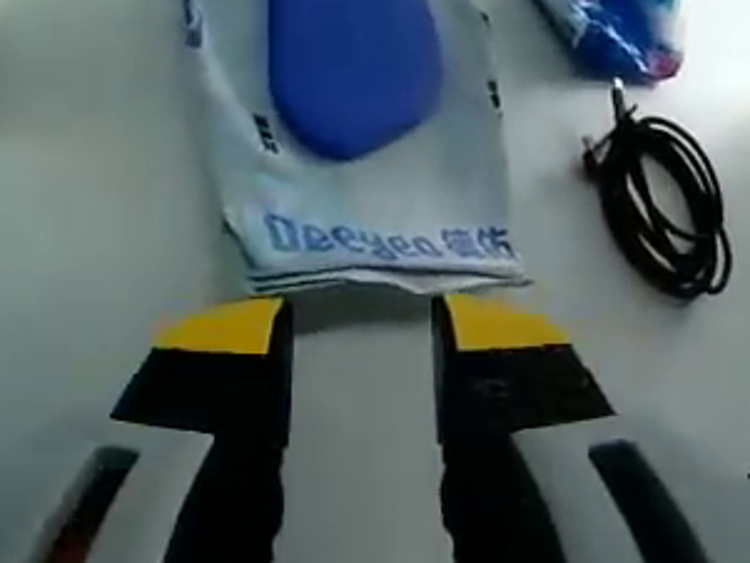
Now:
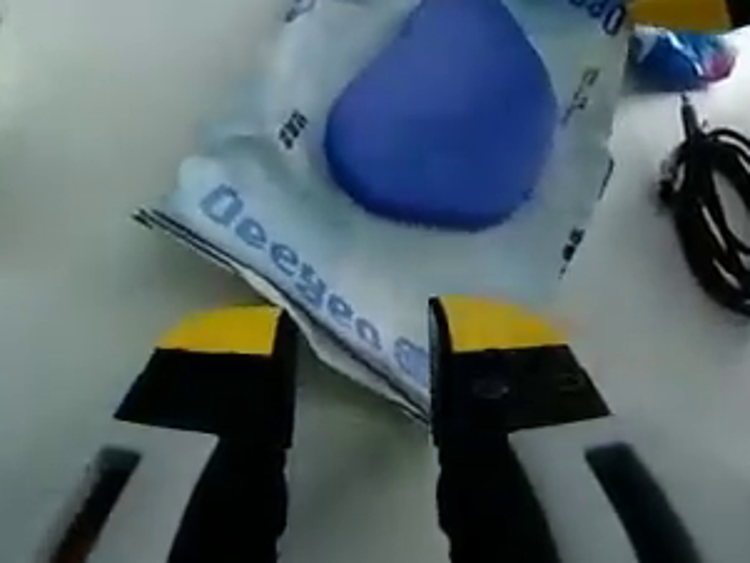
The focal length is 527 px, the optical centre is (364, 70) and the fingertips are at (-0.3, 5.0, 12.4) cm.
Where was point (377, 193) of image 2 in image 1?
[307, 121]
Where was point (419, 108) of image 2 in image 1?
[328, 36]
